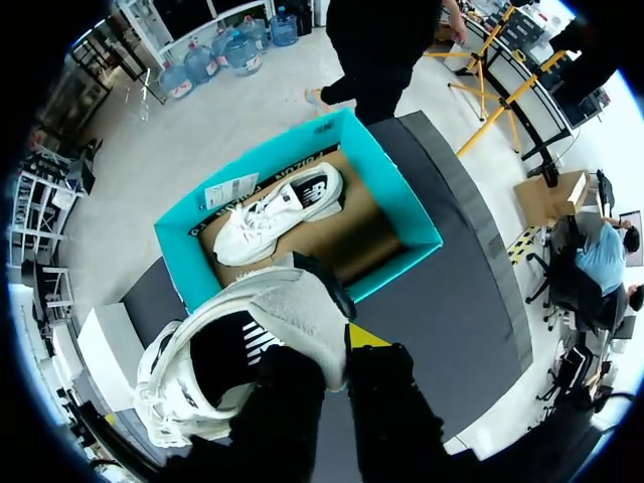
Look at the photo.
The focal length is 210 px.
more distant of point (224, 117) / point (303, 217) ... Point (224, 117).
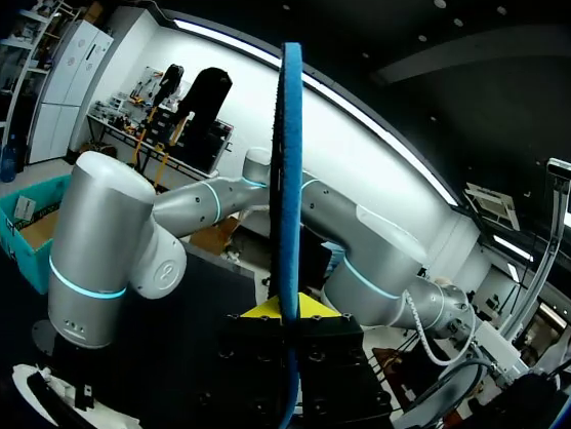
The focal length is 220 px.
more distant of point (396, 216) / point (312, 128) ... Point (396, 216).
